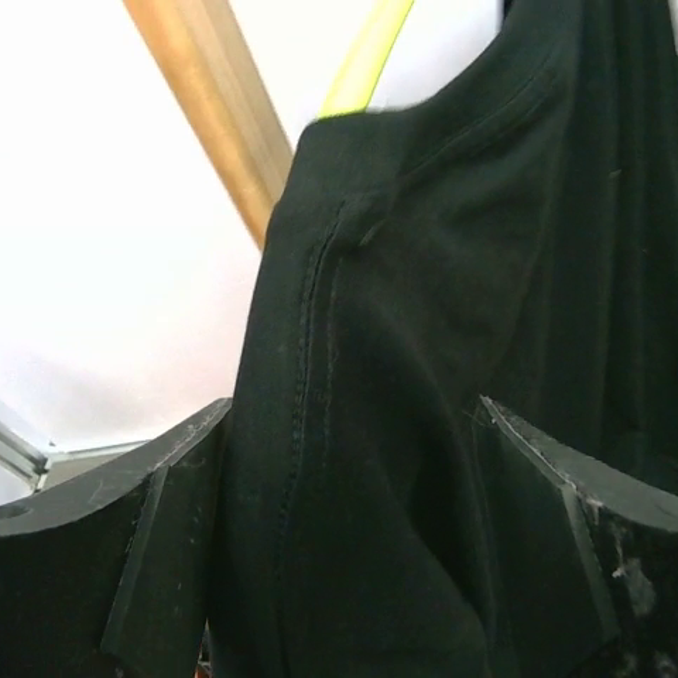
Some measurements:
- The black t-shirt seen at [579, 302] is on the left or the right of the end effector? Tell me briefly.
- The black t-shirt? right.
- Checking: how far is the wooden rod seen at [194, 38] from my camera right now in millimetres? Answer in a sentence.
- I'd say 185mm.
- On which side, left or right, of the fingers is the wooden rod seen at [194, 38]? Answer in a sentence.
- I'd say left.
